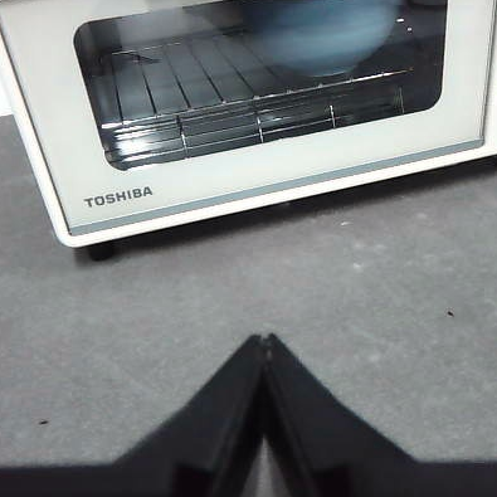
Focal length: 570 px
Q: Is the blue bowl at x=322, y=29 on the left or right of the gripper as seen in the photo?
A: right
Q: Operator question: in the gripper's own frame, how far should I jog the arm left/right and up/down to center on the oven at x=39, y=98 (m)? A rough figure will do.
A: 0.13 m left and 0.03 m up
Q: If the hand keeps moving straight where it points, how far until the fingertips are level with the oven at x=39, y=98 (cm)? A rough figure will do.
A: 23 cm
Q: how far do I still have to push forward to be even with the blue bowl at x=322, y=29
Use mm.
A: 261 mm
